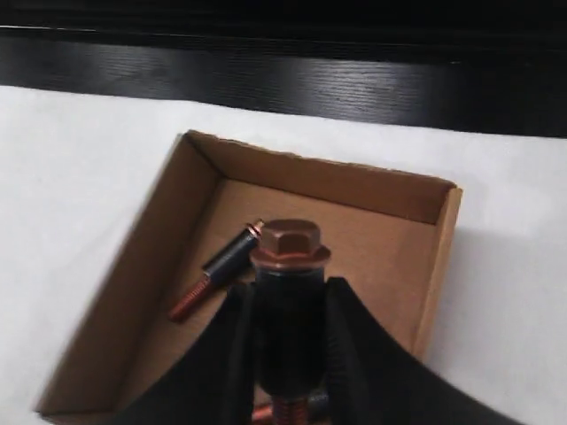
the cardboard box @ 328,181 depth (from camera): 22.6 centimetres
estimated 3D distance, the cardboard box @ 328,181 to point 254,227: 4.9 centimetres
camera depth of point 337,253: 23.4 centimetres
